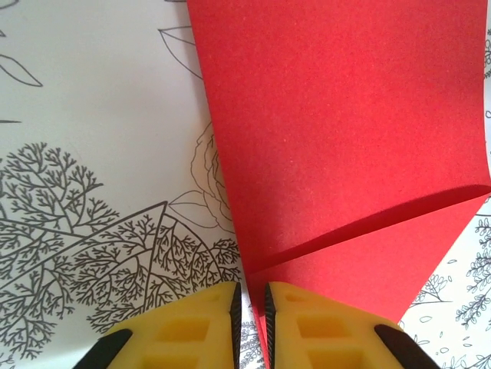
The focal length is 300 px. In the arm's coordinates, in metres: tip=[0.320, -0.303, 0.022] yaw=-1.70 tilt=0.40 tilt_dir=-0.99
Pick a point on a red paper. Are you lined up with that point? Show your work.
Red paper: at (345, 103)
Where the gripper would land: (249, 287)
Gap right in the image ≈ 0.033 m
Gap up in the image ≈ 0.059 m
Image right, in the arm's axes = (cos(yaw), sin(yaw)) = (cos(-1.70), sin(-1.70)) = (-0.129, -0.992)
Image up, in the arm's axes = (-sin(yaw), cos(yaw)) = (0.992, -0.129)
Move = gap right × image right + gap up × image up = 0.033 × (-0.129, -0.992) + 0.059 × (0.992, -0.129) = (0.054, -0.040) m
Goal = tip + move = (0.320, -0.303) + (0.054, -0.040) = (0.374, -0.343) m
Distance to move = √(0.054² + (-0.040)²) = 0.067 m
Lined up (within 0.02 m)? 0.067 ≥ 0.02, so no
